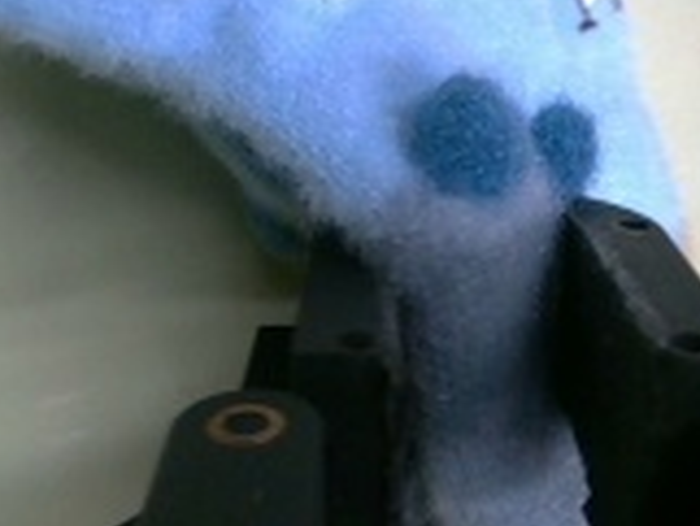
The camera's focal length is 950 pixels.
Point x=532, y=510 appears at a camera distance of 9cm.
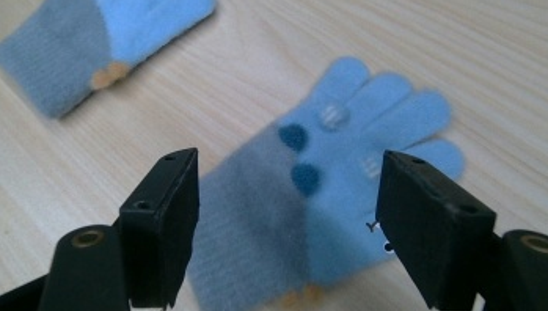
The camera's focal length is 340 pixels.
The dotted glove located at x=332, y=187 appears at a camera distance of 14cm.
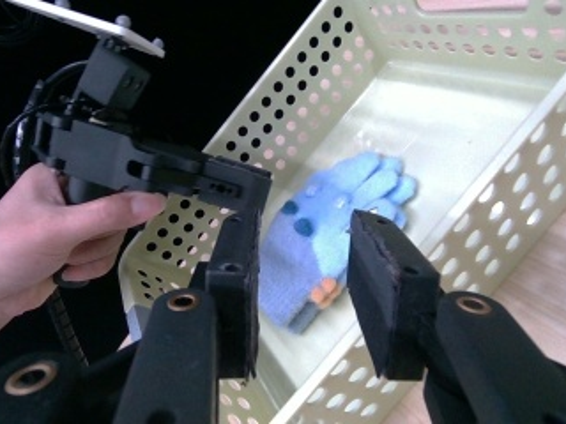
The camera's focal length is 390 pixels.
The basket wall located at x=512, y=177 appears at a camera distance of 16cm.
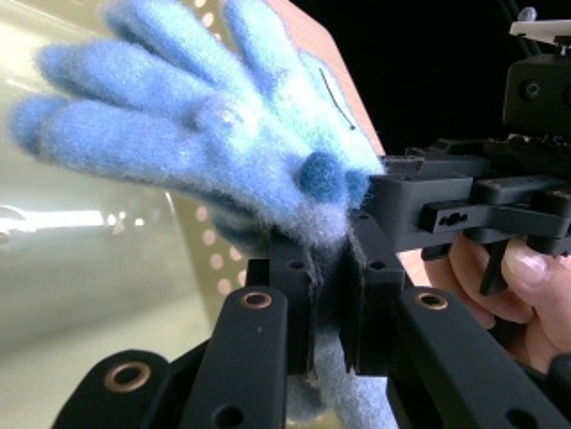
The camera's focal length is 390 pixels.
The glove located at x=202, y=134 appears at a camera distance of 8cm.
